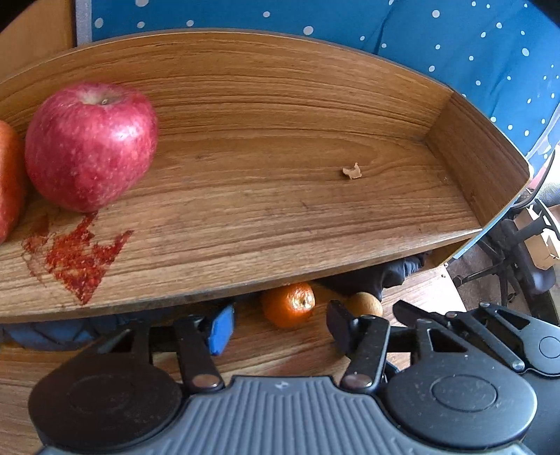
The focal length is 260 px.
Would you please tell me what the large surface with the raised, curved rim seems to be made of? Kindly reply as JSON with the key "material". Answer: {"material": "wood"}
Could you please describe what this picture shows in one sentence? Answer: A red, apple-like fruit sits beside a reddish smear on a wooden surface with a raised rim, while a black and blue gripper reaches in below near a small round orange object, with a blue fabric with white dots behind.
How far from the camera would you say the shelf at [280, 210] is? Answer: 0.132 metres
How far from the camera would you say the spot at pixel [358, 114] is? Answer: 0.173 metres
